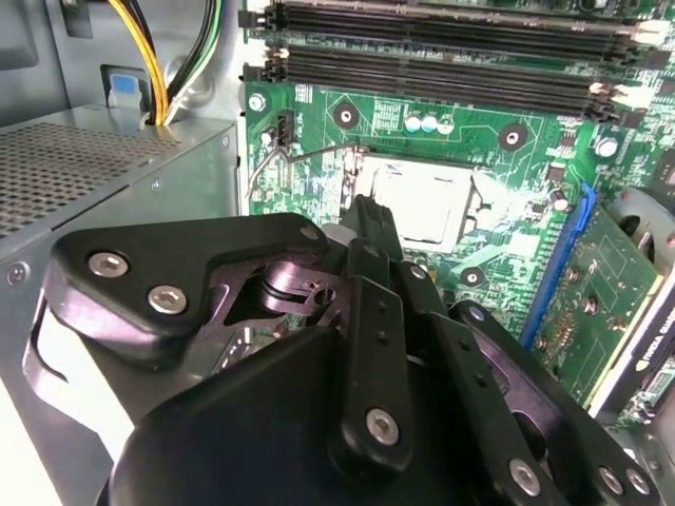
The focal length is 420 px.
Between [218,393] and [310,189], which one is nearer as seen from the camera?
[218,393]

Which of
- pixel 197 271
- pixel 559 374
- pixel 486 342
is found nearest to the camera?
pixel 197 271

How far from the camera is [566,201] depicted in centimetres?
18.1

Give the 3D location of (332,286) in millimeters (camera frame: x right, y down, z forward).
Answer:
(-1, 10, 117)

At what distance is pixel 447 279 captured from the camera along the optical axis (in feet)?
0.742

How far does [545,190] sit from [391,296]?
0.425 feet

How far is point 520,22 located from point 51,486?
0.734ft

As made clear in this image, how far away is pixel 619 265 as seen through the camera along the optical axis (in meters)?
0.151

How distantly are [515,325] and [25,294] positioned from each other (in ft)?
0.726

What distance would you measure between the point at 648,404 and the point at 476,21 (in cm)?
23.1

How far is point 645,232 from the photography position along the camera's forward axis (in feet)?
0.469

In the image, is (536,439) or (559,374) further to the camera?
(559,374)

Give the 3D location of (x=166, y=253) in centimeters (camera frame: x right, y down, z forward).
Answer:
(-3.3, 0.1, 8.1)

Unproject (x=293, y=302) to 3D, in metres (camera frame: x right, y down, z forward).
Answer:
(-0.012, 0.014, 0.115)

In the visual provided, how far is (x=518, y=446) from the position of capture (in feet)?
0.235

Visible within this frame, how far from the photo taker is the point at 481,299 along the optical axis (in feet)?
0.749

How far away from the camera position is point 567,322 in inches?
7.19

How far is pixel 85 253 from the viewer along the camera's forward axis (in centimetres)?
7.1

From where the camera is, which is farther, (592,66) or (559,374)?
(559,374)

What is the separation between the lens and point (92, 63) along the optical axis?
21.6cm

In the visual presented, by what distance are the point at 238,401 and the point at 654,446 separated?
0.277 meters

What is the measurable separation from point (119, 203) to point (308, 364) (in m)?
0.096

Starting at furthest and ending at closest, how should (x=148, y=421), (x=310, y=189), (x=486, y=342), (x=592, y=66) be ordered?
(x=310, y=189), (x=592, y=66), (x=486, y=342), (x=148, y=421)
